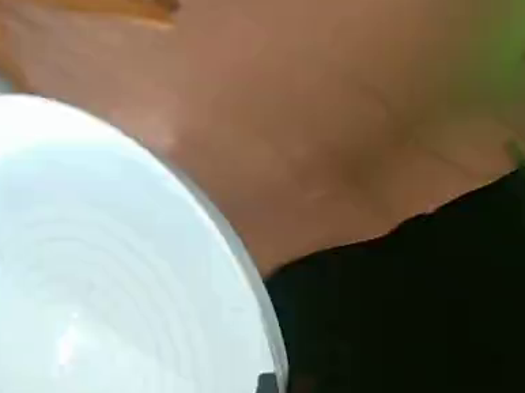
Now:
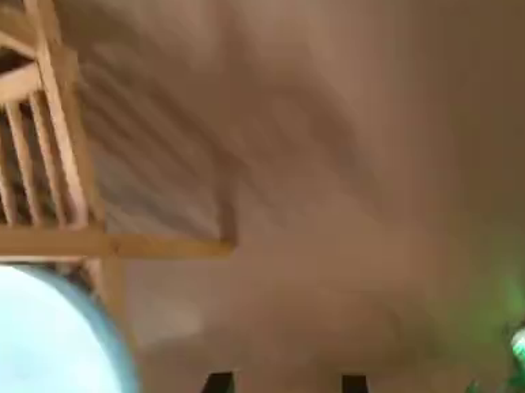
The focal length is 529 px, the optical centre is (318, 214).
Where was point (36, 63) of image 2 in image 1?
out of view
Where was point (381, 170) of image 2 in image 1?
out of view
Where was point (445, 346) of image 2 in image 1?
[464, 91]
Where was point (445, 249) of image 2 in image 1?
out of view
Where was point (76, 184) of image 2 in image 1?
out of view
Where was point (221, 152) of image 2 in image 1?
out of view
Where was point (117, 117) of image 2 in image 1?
out of view
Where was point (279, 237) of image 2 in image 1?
out of view
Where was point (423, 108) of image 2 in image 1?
out of view
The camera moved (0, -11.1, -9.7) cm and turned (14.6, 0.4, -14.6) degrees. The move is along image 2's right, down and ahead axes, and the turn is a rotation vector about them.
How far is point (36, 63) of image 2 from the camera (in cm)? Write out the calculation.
Match in image 1: out of view, so can't triangulate
Depth ≈ 37.3 cm
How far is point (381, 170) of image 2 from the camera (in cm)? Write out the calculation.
Match in image 1: out of view, so can't triangulate
Depth ≈ 48.6 cm
